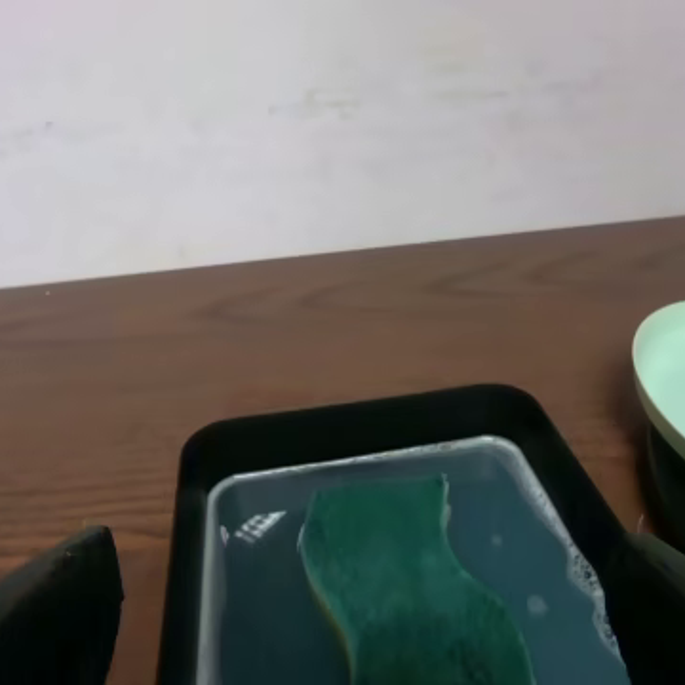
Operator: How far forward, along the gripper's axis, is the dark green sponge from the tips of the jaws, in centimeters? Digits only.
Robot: 9.1
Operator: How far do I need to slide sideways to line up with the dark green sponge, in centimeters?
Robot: right: 2.3
